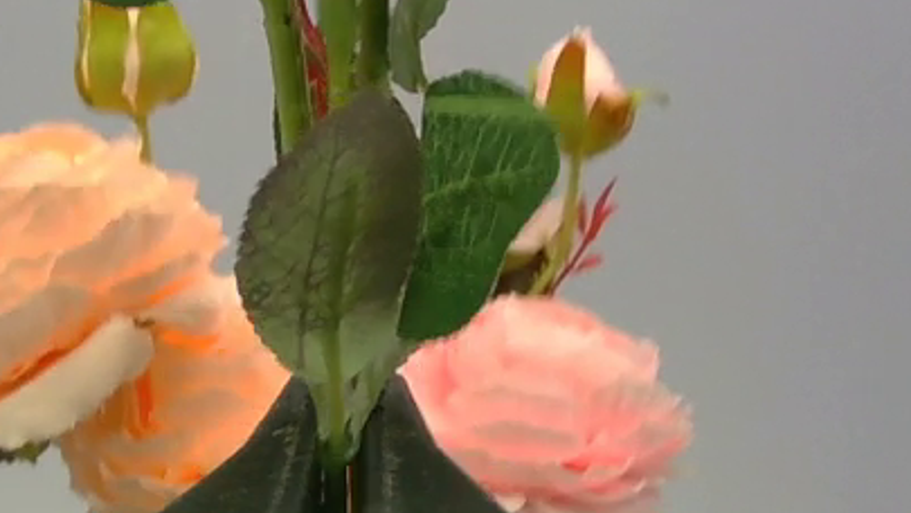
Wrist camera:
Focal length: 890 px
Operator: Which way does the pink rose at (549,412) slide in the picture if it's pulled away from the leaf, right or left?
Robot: right
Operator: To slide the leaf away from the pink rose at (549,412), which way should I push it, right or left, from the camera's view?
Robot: left
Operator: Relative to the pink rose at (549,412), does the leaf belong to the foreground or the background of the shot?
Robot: the foreground
